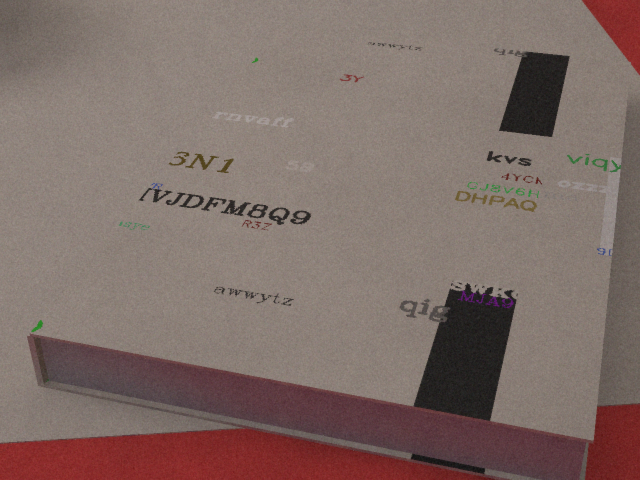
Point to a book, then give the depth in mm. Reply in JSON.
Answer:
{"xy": [370, 258], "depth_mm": 306}

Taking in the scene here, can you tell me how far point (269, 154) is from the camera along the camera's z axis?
1.178ft

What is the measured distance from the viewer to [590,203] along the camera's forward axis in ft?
1.082

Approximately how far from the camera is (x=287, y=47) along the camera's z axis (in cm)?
43.5

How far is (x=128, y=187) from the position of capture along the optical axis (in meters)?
0.380

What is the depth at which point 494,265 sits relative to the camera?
302 mm

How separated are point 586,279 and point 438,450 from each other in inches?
2.82

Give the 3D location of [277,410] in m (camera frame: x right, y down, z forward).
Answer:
(-0.011, 0.045, 0.271)

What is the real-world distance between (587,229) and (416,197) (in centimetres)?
5.5

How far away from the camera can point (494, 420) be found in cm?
24.9

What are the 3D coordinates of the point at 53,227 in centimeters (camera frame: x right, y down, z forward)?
(-9.3, -0.4, 35.8)

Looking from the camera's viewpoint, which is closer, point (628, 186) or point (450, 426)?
point (450, 426)

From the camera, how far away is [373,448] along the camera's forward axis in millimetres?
267

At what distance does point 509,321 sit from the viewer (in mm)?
280

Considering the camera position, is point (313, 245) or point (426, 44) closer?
point (313, 245)

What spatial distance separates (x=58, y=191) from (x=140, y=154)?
0.124 ft

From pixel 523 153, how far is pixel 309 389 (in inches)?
5.49

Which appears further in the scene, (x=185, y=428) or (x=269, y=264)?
(x=269, y=264)
